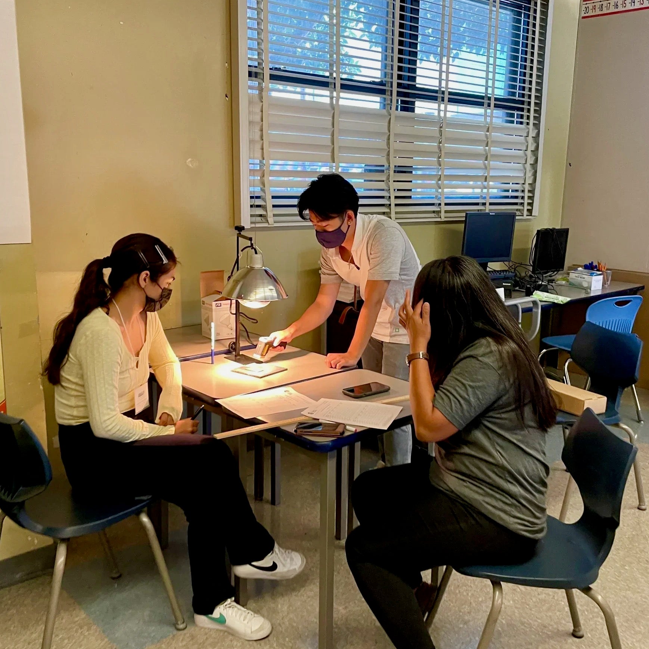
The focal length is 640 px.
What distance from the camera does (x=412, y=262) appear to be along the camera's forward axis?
2670 mm

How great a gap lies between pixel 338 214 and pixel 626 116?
3107mm

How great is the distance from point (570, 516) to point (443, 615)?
96 cm

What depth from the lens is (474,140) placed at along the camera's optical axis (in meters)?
4.10

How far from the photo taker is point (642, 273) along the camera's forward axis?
453 centimetres

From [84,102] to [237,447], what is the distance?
1.53m

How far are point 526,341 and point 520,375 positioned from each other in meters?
0.12

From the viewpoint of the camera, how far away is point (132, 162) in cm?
275

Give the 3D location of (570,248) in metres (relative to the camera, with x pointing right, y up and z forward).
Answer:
(1.91, 0.59, 4.96)

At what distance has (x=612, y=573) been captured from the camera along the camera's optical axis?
2348mm

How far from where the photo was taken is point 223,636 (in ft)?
6.43

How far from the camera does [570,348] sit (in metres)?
3.67

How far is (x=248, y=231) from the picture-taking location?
10.4 ft

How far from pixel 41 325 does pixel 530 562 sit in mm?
2031

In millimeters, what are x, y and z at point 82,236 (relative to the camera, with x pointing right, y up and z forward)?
(-1002, 366, 2652)

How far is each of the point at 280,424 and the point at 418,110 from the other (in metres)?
2.64

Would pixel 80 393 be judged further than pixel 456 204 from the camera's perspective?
No

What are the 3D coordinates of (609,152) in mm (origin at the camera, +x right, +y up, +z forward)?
(2058, 1238, 4599)

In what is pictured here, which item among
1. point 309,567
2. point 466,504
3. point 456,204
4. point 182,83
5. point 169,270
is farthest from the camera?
point 456,204

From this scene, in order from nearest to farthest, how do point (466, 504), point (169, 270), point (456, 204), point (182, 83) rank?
1. point (466, 504)
2. point (169, 270)
3. point (182, 83)
4. point (456, 204)

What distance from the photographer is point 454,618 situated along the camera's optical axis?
6.81 ft

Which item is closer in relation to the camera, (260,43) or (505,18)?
(260,43)
